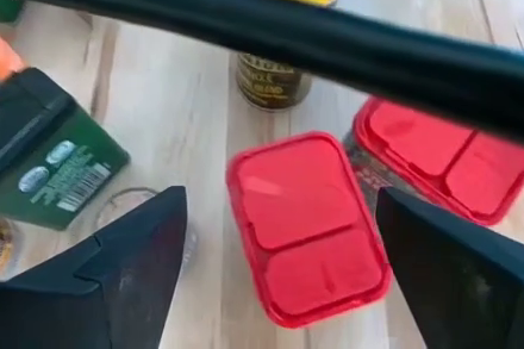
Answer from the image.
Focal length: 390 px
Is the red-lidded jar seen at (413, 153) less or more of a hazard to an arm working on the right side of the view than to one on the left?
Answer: more
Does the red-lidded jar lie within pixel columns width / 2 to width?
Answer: yes
